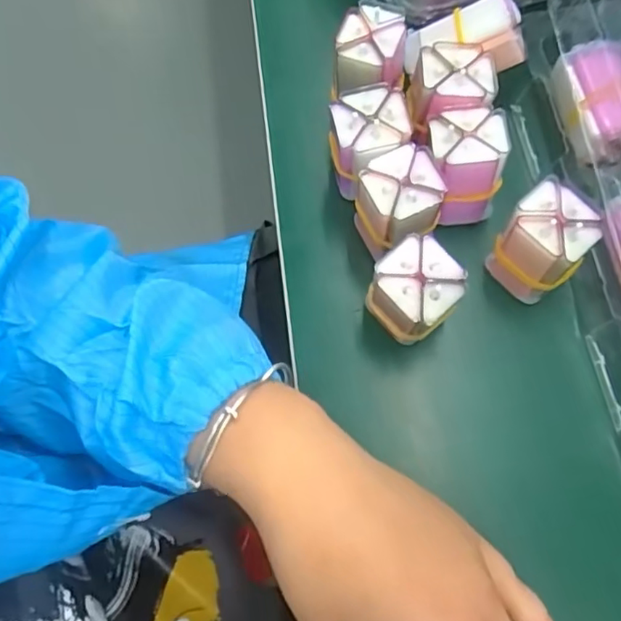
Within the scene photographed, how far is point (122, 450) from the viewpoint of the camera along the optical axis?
0.238m

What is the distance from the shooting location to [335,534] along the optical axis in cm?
22.0

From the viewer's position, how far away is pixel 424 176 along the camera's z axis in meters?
0.257

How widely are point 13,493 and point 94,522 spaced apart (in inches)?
2.02

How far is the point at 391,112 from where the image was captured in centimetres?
26.5

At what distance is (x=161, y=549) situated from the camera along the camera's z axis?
0.326m

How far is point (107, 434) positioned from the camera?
0.238 m

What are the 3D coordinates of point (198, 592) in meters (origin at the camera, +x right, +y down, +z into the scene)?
(-0.061, 0.155, 0.331)

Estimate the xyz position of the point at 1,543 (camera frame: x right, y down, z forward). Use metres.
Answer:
(-0.092, 0.069, 0.181)

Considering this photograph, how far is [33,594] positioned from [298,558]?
96 millimetres

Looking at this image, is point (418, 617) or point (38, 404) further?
point (38, 404)

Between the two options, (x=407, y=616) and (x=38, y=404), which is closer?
(x=407, y=616)

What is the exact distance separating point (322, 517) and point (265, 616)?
32.3 cm

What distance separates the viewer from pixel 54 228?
28.8cm

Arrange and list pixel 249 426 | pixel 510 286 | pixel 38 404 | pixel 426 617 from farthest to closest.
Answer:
pixel 510 286 → pixel 38 404 → pixel 249 426 → pixel 426 617

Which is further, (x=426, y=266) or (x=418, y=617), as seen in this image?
(x=426, y=266)

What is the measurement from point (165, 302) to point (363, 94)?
0.440 feet

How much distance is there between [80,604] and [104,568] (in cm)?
7.3

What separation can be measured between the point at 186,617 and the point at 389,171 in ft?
0.841

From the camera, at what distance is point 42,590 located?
0.733 ft

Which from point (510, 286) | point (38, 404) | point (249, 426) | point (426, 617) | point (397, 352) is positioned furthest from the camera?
point (397, 352)

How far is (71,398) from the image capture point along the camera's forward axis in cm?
25.1

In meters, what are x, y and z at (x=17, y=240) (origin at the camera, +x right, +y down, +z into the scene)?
(-0.128, -0.031, 0.260)
